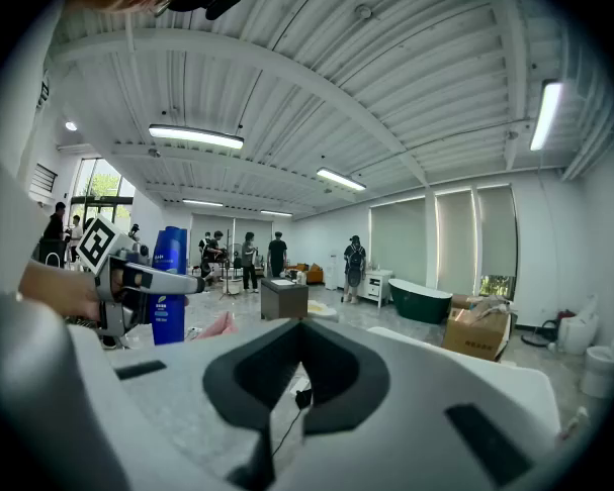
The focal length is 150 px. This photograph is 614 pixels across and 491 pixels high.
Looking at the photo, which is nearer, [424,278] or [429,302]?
[429,302]

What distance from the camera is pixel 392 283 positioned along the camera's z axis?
9.381 feet

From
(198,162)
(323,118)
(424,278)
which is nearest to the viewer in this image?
(323,118)

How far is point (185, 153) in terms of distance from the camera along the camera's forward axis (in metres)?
1.782

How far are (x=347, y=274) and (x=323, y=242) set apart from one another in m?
2.148

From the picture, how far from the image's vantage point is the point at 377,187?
346.6 centimetres

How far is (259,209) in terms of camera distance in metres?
5.257

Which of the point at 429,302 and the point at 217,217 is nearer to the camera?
the point at 429,302

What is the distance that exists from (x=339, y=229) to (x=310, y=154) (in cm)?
294.9

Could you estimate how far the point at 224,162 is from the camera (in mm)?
2165

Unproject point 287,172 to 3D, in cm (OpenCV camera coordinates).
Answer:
(-38.5, -146.5, 285.3)

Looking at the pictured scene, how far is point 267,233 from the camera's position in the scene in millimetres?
5889

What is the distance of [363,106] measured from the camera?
1294mm

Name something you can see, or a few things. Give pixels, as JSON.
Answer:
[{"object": "blue bottle", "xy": [169, 320]}]

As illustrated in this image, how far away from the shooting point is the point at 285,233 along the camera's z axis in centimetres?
636.9

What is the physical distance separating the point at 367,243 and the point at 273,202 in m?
3.092

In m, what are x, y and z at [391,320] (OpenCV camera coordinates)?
(1.567, 1.400, 2.442)

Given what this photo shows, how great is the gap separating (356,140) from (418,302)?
287.1 centimetres
